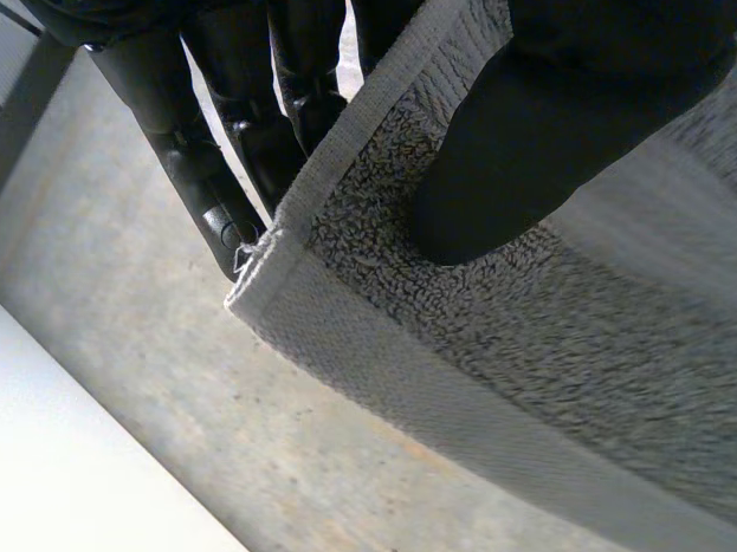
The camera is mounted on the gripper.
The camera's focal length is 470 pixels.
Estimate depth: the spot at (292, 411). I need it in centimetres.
Looks like 61.0 cm.

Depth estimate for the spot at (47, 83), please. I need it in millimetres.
About 1151 mm.

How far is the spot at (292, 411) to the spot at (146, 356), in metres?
Roughly 0.312 m in a straight line.

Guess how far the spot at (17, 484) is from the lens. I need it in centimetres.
The spot at (17, 484) sits about 57.3 cm away.

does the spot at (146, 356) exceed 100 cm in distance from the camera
no

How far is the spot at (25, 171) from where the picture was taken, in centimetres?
112.1 cm or so.

